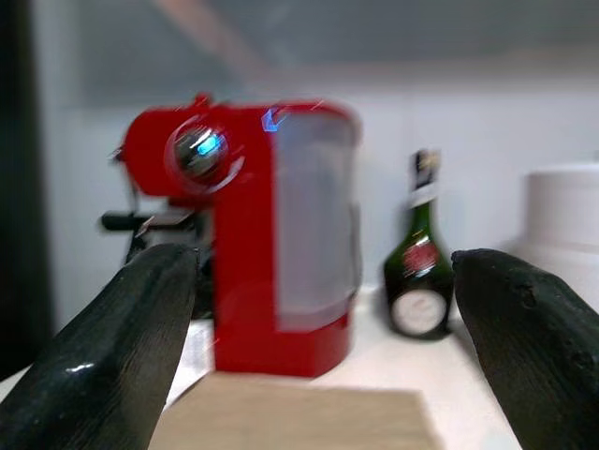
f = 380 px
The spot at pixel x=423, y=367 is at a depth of 40.7 cm.
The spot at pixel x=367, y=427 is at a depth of 29.9 cm.
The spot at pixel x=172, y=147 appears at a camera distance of 37.8 cm.
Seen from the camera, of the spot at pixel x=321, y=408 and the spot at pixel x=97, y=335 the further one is the spot at pixel x=321, y=408.
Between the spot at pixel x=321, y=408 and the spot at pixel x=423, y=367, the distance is 14.0 cm.
